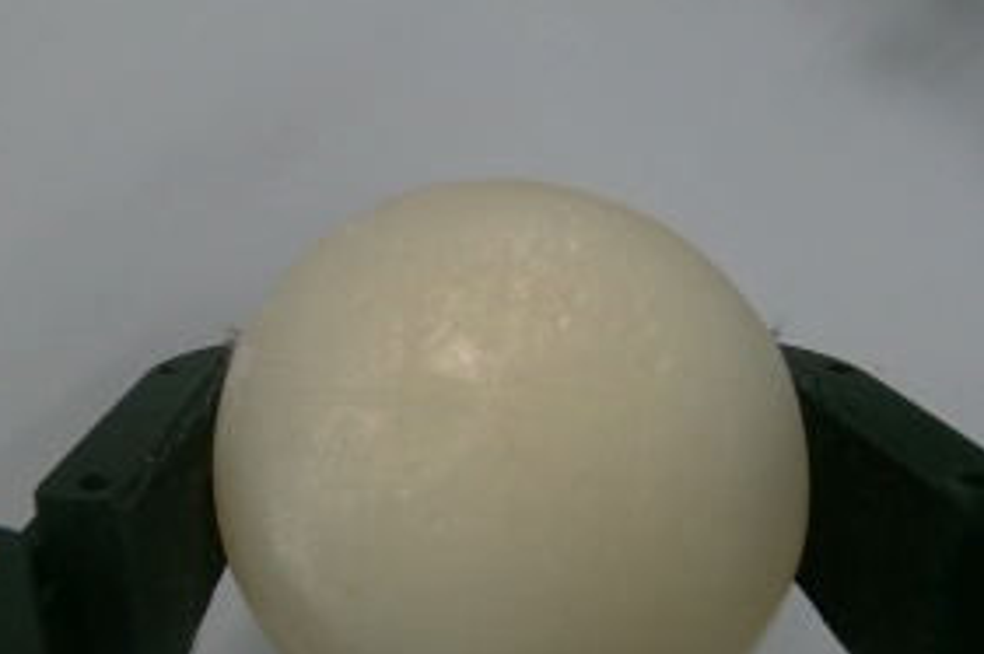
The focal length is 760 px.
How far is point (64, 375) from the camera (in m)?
0.166
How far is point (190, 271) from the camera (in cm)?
17.8
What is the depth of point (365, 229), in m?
0.079
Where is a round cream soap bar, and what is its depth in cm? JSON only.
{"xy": [513, 463], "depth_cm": 6.6}
